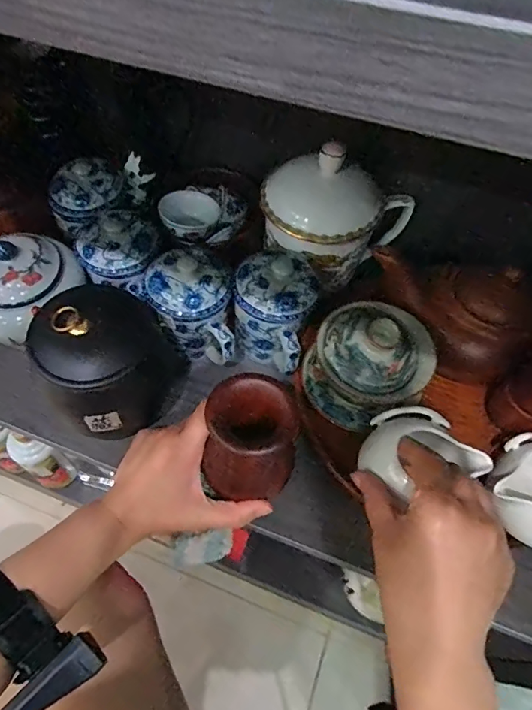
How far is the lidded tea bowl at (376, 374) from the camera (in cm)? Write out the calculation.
Opposite edges: (300, 365), (436, 365)
Physical size ≈ 12.1 cm
Apparent size = 436 − 300 = 136 px
Focal length ≈ 460 px
Distance from the camera = focal length × physical size / apparent size = 460 × 12.1 / 136 = 40.9 cm
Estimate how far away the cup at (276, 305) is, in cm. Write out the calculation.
Opposite edges: (283, 251), (283, 375)
Physical size ≈ 12.0 cm
Apparent size = 375 − 251 = 124 px
Distance from the camera = focal length × physical size / apparent size = 460 × 12.0 / 124 = 44.5 cm
